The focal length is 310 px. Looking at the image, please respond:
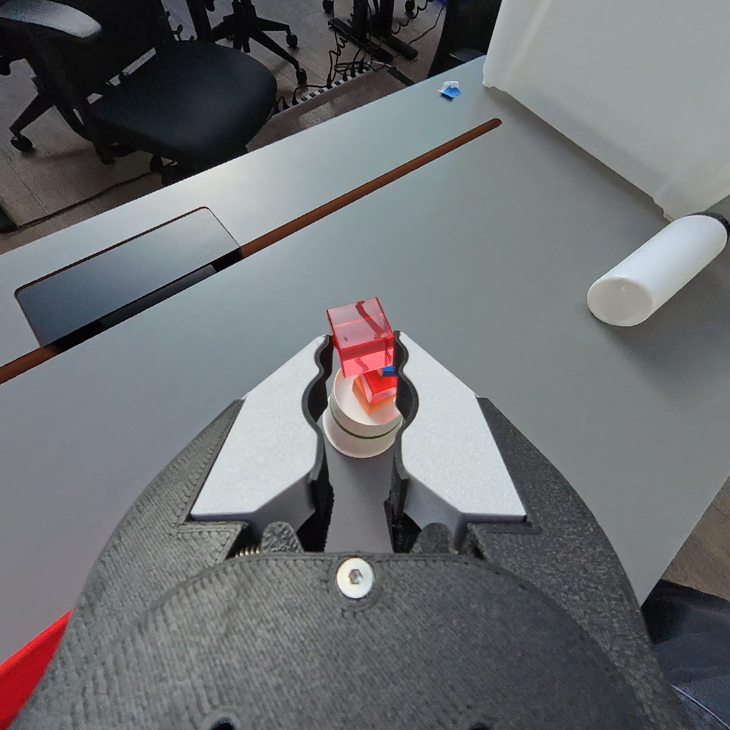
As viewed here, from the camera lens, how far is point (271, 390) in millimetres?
98

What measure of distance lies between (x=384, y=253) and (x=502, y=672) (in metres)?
0.443

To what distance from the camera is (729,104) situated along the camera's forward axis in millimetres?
389

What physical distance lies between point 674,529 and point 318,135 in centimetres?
72.1

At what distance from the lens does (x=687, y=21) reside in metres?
0.378

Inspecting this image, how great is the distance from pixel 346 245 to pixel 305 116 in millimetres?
1816

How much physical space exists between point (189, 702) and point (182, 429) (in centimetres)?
33.9

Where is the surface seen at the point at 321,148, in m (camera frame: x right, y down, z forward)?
(-0.072, -0.359, 0.508)

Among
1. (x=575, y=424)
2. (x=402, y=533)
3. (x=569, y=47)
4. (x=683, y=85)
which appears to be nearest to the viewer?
(x=402, y=533)

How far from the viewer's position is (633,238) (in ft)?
1.571

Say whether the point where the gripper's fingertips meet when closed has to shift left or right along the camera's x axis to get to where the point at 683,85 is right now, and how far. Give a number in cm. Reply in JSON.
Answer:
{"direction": "right", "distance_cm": 42.6}

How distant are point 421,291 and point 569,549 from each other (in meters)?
0.386

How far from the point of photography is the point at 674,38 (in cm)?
39.3

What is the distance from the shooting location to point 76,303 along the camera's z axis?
37.3cm

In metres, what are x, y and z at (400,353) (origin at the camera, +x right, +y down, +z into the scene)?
(0.014, -0.004, 0.120)

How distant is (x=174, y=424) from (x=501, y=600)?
36.3 cm

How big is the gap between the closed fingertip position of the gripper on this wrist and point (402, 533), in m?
0.241

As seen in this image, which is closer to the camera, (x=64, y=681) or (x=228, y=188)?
(x=64, y=681)

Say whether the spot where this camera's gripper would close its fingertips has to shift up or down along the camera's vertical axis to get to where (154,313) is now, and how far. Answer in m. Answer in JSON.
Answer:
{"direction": "up", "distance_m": 0.049}

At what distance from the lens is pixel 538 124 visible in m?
0.570

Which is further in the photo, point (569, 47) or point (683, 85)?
point (569, 47)

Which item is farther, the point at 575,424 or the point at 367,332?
the point at 575,424

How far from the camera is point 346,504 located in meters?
0.313

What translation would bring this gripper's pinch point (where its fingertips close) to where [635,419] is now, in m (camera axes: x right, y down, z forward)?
(0.327, 0.080, 0.217)

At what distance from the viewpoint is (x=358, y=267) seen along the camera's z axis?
0.425 metres

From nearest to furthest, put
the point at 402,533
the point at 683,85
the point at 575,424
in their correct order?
the point at 402,533 < the point at 575,424 < the point at 683,85

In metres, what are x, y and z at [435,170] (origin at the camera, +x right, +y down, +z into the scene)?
(0.117, -0.322, 0.507)
